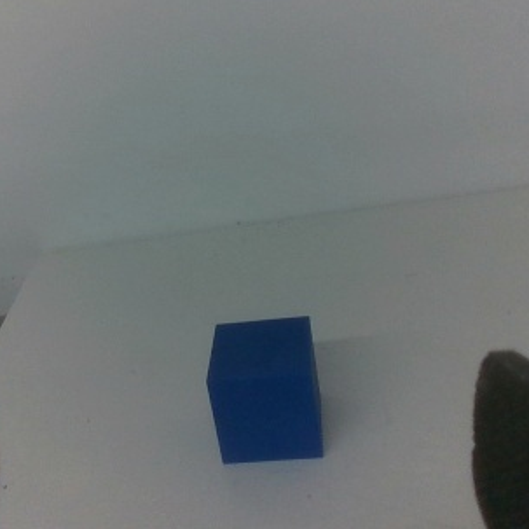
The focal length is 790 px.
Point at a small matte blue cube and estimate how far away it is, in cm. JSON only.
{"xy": [264, 390], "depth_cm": 37.2}
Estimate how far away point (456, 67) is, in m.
0.585
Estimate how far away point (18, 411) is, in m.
0.468
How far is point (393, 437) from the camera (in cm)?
39.3
